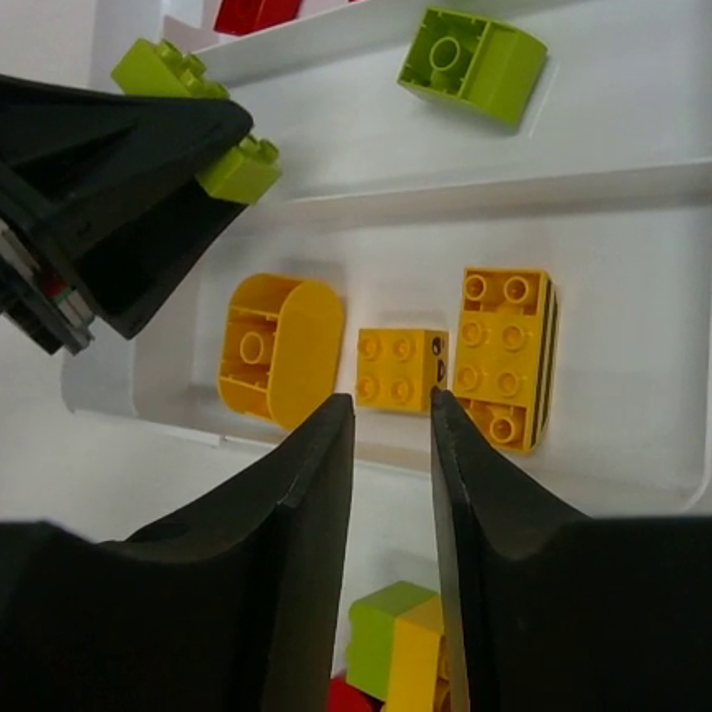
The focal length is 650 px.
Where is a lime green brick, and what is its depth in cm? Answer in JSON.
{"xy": [372, 614], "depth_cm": 24.0}
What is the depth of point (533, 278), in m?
0.227
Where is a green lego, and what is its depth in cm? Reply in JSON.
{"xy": [471, 61], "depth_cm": 24.6}
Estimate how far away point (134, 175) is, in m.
0.197
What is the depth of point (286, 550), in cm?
8.0
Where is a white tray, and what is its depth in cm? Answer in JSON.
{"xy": [402, 193], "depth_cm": 24.8}
